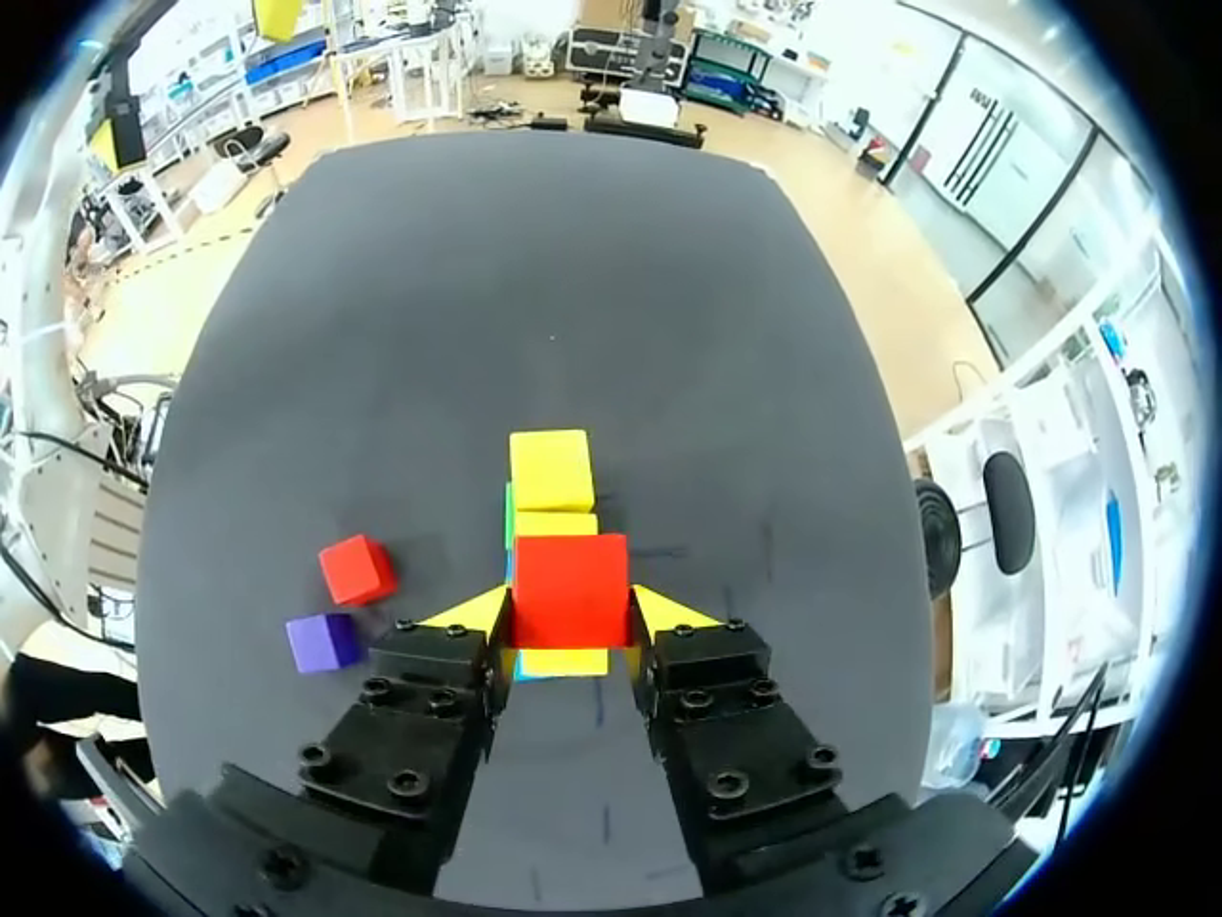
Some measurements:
The real-world width of the held red cube at (569, 591) is close to 30 millimeters.
